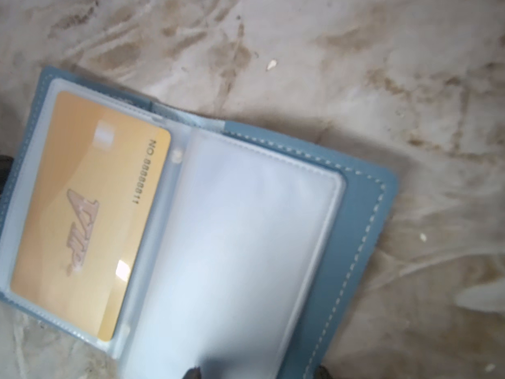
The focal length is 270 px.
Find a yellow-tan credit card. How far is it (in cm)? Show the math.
Location: (104, 151)
Edges: (55, 315), (116, 110)
Size in pixels = √((116 - 55)² + (315 - 110)²) = 214 px
Physical size ≈ 8.5 cm
Depth = focal length · physical size / size in pixels = 270 · 8.5 / 214 = 10.7 cm
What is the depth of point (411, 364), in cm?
8.7
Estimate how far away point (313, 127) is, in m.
0.095
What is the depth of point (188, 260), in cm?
9.7
